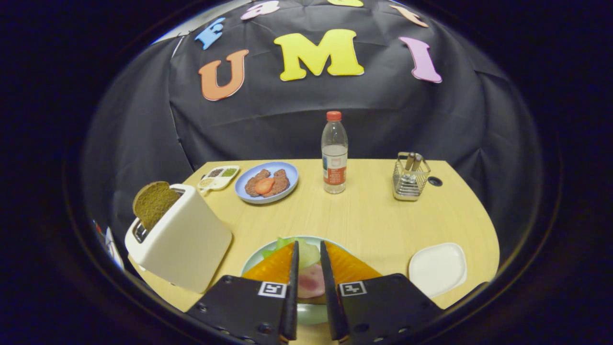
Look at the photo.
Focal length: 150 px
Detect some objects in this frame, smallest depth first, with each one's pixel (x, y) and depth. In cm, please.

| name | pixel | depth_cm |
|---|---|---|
| metal wire basket | [411, 172] | 29.5 |
| clear plastic bottle | [334, 139] | 33.1 |
| brown meat patty | [281, 182] | 46.6 |
| blue plate | [292, 173] | 50.7 |

